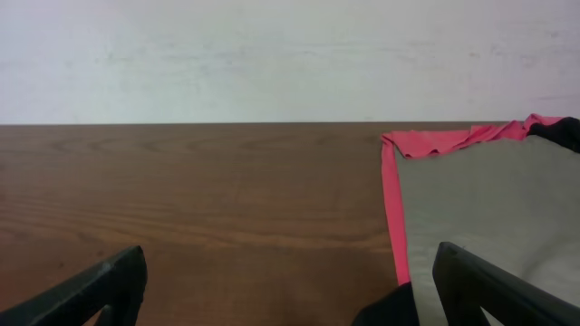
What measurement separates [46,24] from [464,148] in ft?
2.585

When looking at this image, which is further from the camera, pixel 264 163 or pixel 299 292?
pixel 264 163

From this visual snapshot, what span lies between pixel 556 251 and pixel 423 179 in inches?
6.02

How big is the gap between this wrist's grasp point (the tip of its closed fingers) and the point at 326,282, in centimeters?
20.7

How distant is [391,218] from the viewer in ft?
1.133

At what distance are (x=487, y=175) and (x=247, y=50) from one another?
0.438 m

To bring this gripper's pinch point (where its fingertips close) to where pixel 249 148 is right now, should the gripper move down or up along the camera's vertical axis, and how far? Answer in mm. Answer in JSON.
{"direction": "up", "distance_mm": 59}

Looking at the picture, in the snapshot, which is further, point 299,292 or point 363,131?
point 363,131

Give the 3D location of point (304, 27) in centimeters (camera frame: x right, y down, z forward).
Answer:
(2.9, -23.5, 51.4)

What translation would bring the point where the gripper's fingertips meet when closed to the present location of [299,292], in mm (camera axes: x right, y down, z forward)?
(12, 87, 178)

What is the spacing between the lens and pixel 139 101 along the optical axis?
62.2cm

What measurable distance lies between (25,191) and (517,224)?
0.660 meters

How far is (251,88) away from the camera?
0.580m

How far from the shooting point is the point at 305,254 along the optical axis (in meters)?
0.313

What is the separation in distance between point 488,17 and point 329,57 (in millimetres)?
264

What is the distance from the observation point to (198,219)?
367 millimetres

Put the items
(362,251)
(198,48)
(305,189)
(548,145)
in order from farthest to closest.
(198,48), (548,145), (305,189), (362,251)

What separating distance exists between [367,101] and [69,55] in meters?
0.604

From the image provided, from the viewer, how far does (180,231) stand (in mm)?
351

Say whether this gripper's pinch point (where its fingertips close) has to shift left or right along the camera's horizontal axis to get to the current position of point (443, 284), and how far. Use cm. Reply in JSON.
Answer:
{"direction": "right", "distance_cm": 4.8}

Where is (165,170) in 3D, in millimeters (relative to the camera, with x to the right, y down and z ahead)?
(-196, 14, 473)

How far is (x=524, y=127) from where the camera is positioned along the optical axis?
49.9 centimetres

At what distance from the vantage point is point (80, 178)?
46.4 centimetres

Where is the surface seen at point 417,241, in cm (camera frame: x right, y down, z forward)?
(13.7, 8.4, 30.8)

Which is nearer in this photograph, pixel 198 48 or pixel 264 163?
pixel 264 163

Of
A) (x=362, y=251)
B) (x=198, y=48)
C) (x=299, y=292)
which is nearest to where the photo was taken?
(x=299, y=292)

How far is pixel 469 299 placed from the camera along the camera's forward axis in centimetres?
7.6
